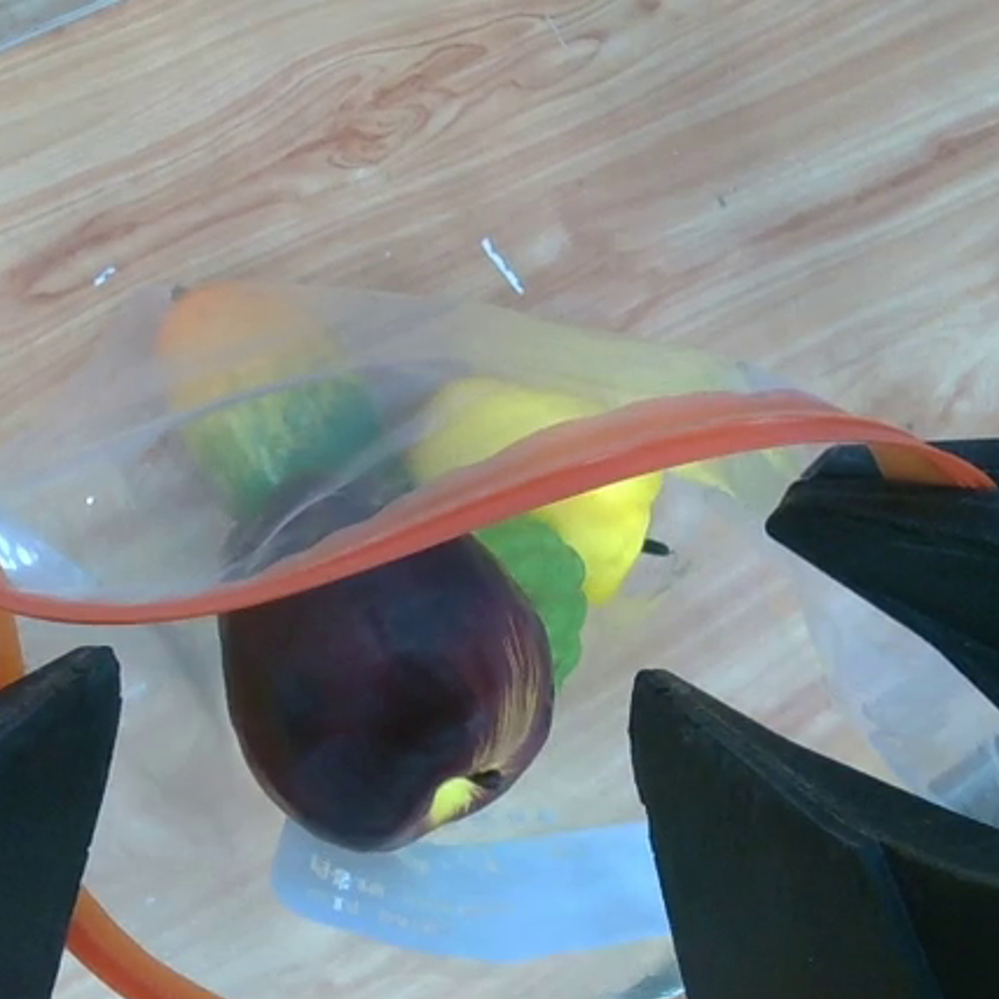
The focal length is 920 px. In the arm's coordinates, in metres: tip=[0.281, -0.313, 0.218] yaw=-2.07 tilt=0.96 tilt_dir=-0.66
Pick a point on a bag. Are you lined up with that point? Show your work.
Bag: pixel (384, 539)
Where the gripper would land, going straight down: (342, 675)
Gap right in the image ~ -0.008 m (measured in the arm's xy plane; from this camera angle, the point appears right of the landing spot)
Gap up in the image ~ 0.019 m
Image right, in the arm's axes = (cos(yaw), sin(yaw)) = (cos(-2.07), sin(-2.07)) = (-0.479, -0.878)
Image up, in the arm's axes = (-sin(yaw), cos(yaw)) = (0.878, -0.479)
Move = gap right * image right + gap up * image up = -0.008 * (-0.479, -0.878) + 0.019 * (0.878, -0.479) = (0.021, -0.002) m
New position = tip + move = (0.281, -0.313) + (0.021, -0.002) = (0.302, -0.315) m
Length of the move = sqrt(0.021**2 + (-0.002)**2) = 0.021 m
Lined up (within 0.02 m)? 0.021 >= 0.02, so no
